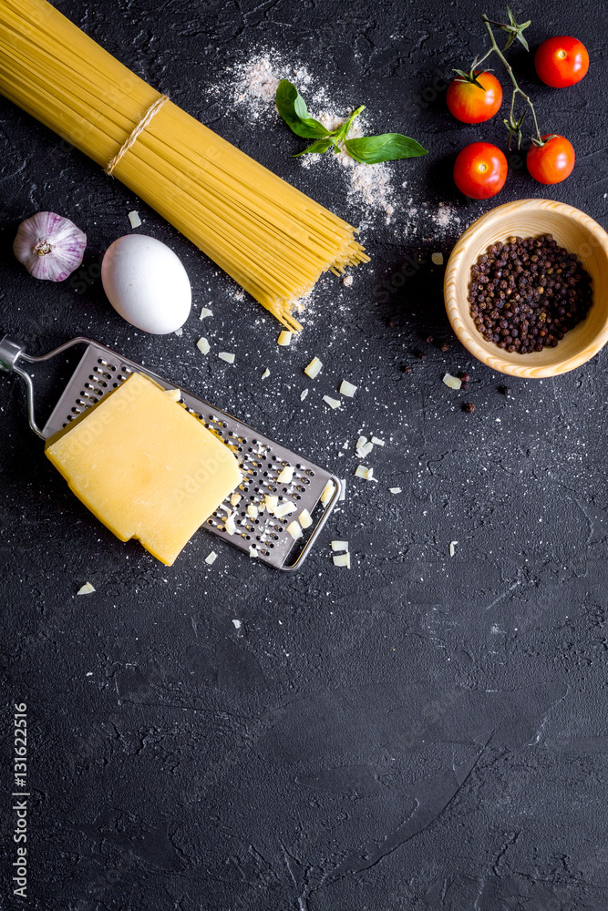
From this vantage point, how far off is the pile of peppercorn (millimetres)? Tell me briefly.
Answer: Close to 474 millimetres.
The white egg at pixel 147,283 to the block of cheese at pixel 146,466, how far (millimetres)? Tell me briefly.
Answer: Best guess: 99 millimetres.
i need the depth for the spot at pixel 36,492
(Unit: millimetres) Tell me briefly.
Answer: Somewhere near 486 millimetres.
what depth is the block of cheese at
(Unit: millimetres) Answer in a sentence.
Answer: The block of cheese sits about 451 millimetres away.
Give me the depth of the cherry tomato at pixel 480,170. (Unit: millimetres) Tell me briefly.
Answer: Depth: 469 millimetres.
